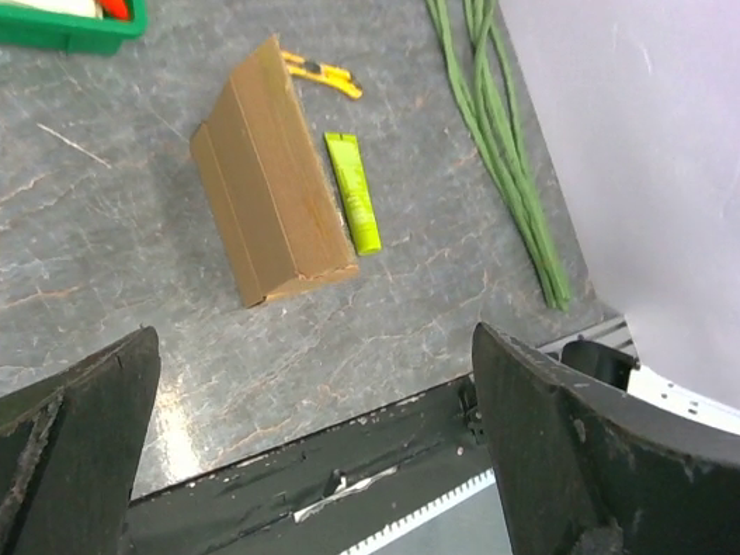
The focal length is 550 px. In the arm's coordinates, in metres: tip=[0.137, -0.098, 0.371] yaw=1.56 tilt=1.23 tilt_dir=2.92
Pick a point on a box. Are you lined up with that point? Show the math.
Box: at (267, 187)
Where the gripper would land if lowered straight down: (89, 406)
Offset right in the picture ≈ 0.093 m
Offset up in the picture ≈ 0.162 m
Picture right, in the arm's axes = (cos(yaw), sin(yaw)) = (cos(1.56), sin(1.56)) = (0.011, 1.000)
Picture up, in the arm's axes = (-sin(yaw), cos(yaw)) = (-1.000, 0.011)
Move = offset right * picture right + offset up * picture up = 0.093 * (0.011, 1.000) + 0.162 * (-1.000, 0.011) = (-0.161, 0.095) m
Target = tip + move = (0.137, -0.098) + (-0.161, 0.095) = (-0.024, -0.003) m
Distance to move = sqrt((-0.161)^2 + 0.095^2) = 0.187 m
Lined up (within 0.02 m)? 0.187 >= 0.02, so no
